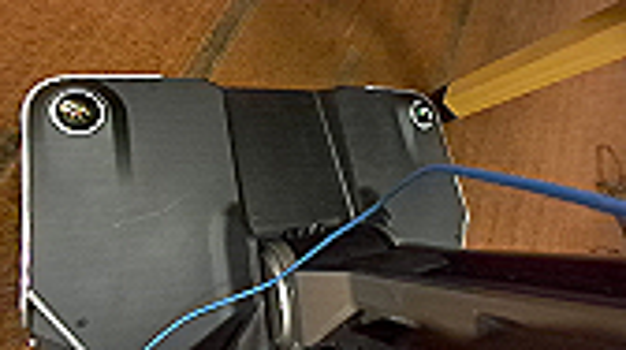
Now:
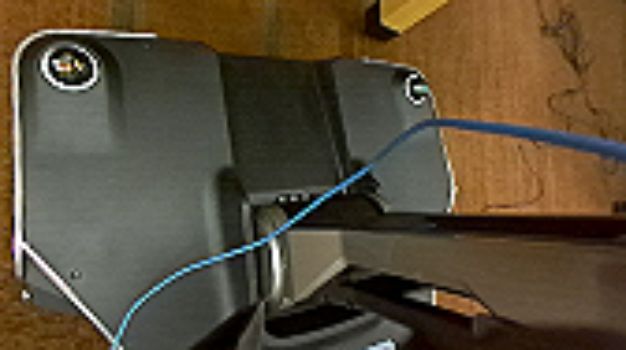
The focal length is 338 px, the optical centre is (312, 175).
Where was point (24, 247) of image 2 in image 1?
[30, 296]
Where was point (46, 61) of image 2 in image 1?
[54, 107]
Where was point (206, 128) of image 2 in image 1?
[212, 165]
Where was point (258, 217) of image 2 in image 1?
[266, 255]
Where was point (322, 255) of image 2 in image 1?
[331, 299]
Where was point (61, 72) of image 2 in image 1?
[68, 117]
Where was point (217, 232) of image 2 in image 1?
[225, 273]
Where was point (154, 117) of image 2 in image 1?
[160, 157]
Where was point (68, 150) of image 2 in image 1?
[75, 195]
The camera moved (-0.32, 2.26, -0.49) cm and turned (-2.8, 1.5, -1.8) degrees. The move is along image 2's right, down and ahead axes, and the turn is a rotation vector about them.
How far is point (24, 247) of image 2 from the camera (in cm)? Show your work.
In image 1: (30, 296)
Lens distortion: small
With the camera's turn undone = (30, 296) rotated by (2.8, -1.5, 1.8) degrees = (16, 271)
Disparity in y = 271 - 247 = 24 px
Pixels from centre = 271 - 175 = 96 px
Depth = (focal length * move down - pixels from centre * move ahead) / disparity = (338 * 2.26 - 96 * (-0.49)) / 24 = (763.88 - (-47.04)) / 24 = 810.92 / 24 = 33.8 cm
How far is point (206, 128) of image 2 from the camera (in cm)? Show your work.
In image 1: (212, 165)
Lens distortion: small
With the camera's turn undone = (212, 165) rotated by (2.8, -1.5, 1.8) degrees = (203, 145)
Disparity in y = 145 - 128 = 17 px
Pixels from centre = 145 - 175 = -30 px
Depth = (focal length * move down - pixels from centre * move ahead) / disparity = (338 * 2.26 - (-30) * (-0.49)) / 17 = (763.88 - 14.7) / 17 = 749.18 / 17 = 44.1 cm
